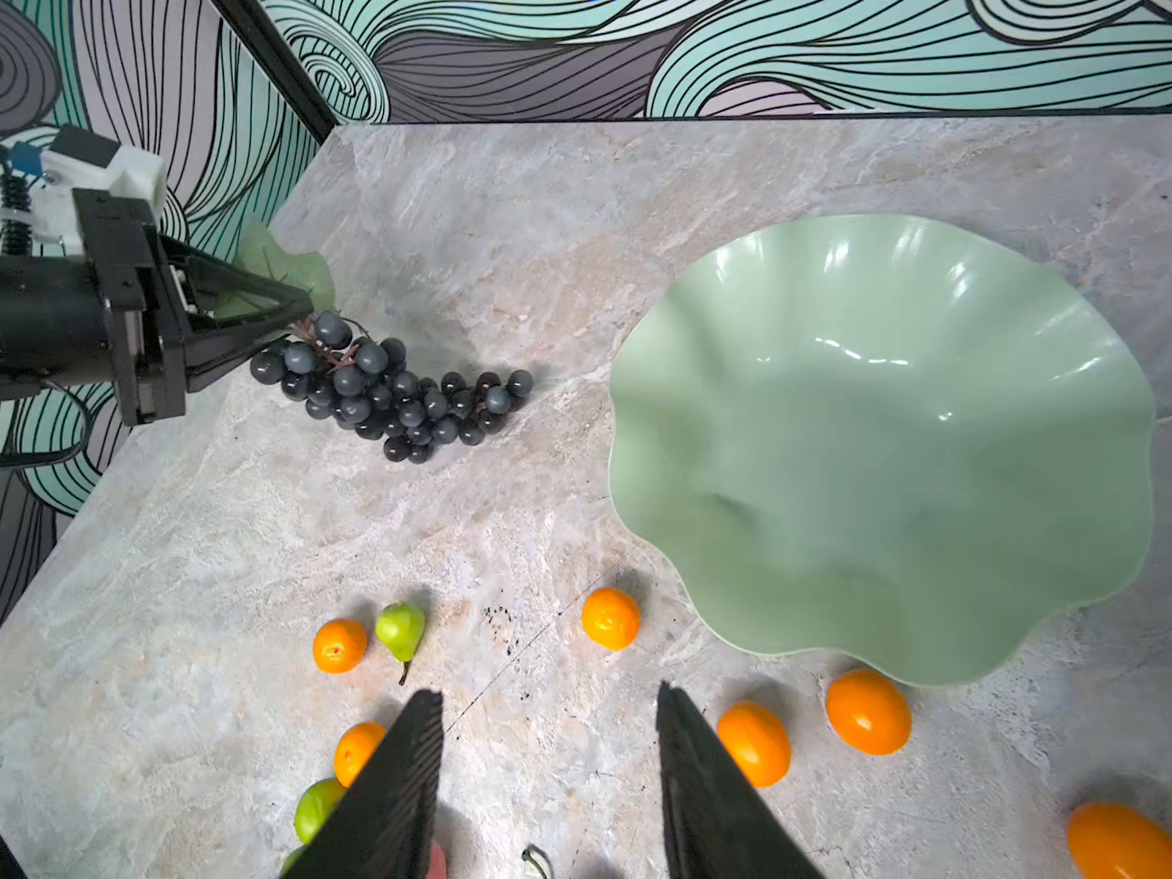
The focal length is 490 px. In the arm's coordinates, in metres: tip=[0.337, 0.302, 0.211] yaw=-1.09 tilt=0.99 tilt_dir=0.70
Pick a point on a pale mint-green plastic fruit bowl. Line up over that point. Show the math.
Pale mint-green plastic fruit bowl: pixel (885, 455)
Going straight down, the gripper lands at: (658, 712)
Offset right in the picture: about 0.139 m
Offset up in the picture: about 0.120 m
Picture right, in the arm's axes = (cos(yaw), sin(yaw)) = (cos(-1.09), sin(-1.09)) = (0.462, -0.887)
Picture up, in the arm's axes = (-sin(yaw), cos(yaw)) = (0.887, 0.462)
Move = offset right * picture right + offset up * picture up = 0.139 * (0.462, -0.887) + 0.120 * (0.887, 0.462) = (0.171, -0.068) m
New position = tip + move = (0.337, 0.302) + (0.171, -0.068) = (0.508, 0.234) m
Length of the move = sqrt(0.171^2 + (-0.068)^2) = 0.184 m
Lined up already (within 0.02 m)? 0.184 >= 0.02, so no
